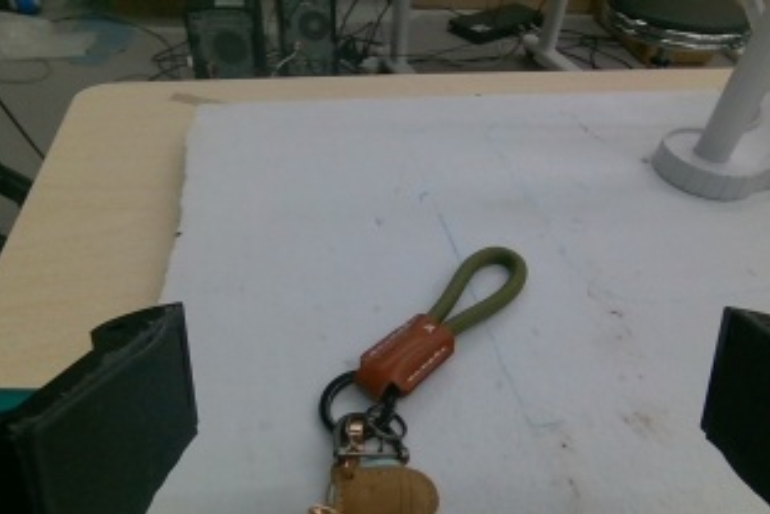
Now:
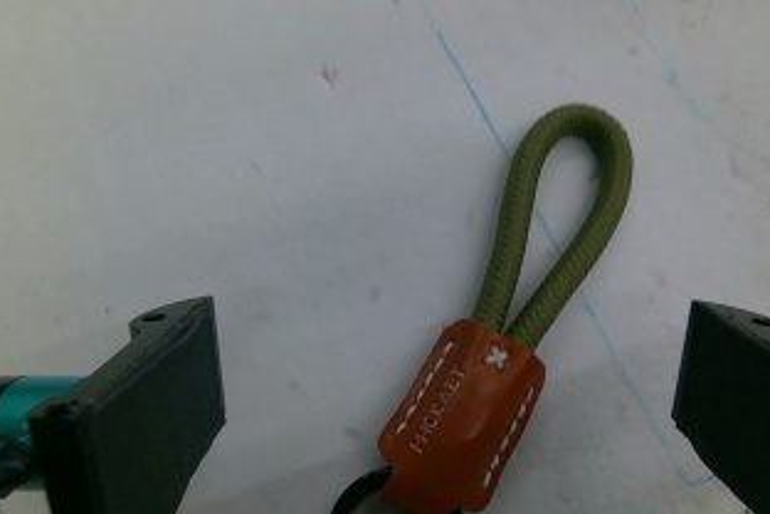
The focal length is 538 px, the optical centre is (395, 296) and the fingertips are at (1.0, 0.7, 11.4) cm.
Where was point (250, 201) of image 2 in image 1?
[325, 261]
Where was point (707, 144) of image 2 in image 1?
[574, 280]
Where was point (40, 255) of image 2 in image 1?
[218, 264]
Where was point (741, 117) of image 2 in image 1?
[598, 272]
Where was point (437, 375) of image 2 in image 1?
[396, 333]
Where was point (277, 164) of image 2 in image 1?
[343, 250]
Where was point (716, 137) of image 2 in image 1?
[581, 279]
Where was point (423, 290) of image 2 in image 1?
[402, 312]
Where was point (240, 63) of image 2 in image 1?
[337, 210]
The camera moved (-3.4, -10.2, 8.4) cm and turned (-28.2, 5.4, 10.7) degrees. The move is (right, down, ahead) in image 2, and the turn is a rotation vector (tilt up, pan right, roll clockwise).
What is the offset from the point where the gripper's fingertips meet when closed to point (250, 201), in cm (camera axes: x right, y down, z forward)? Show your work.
Same point in image 1: (325, 261)
Lens distortion: small
With the camera's turn undone = (325, 261) rotated by (28.2, -5.4, -10.7) degrees = (221, -18)
Parallax in y = -18 - 201 = -219 px
Pixels from centre = -18 - 296 = -314 px
Depth = (focal length · move down - pixels from centre · move ahead) / parallax = (538 · (-10.2) - (-314) · 8.4) / (-219) = (-5487.6 - (-2637.6)) / (-219) = -2850 / (-219) = 13.0 cm
Right of the camera = (x - centre x) · depth / focal length = (250 - 395) · 13.0 / 538 = -3.5 cm
Down from the camera = (y - centre y) · depth / focal length = (201 - 296) · 13.0 / 538 = -2.3 cm
Offset = (right, down, depth) - fingertips = (-3.5, -2.3, 13.0) - (1.0, 0.7, 11.4) = (-4.5, -3.0, 1.6) cm
Between the fingers? no
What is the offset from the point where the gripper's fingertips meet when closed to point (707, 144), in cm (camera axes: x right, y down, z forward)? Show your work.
Same point in image 1: (574, 280)
Lens distortion: small
With the camera's turn undone = (574, 280) rotated by (28.2, -5.4, -10.7) degrees = (509, -43)
Parallax in x = 509 - 707 = -198 px
Pixels from centre = 509 - 395 = 114 px
Depth = (focal length · move right - pixels from centre · move ahead) / parallax = (538 · (-3.4) - 114 · 8.4) / (-198) = (-1829.2 - 957.6) / (-198) = -2786.8 / (-198) = 14.1 cm
Right of the camera = (x - centre x) · depth / focal length = (707 - 395) · 14.1 / 538 = 8.2 cm
Down from the camera = (y - centre y) · depth / focal length = (144 - 296) · 14.1 / 538 = -4.0 cm
Offset = (right, down, depth) - fingertips = (8.2, -4.0, 14.1) - (1.0, 0.7, 11.4) = (7.2, -4.7, 2.7) cm
Between the fingers? no
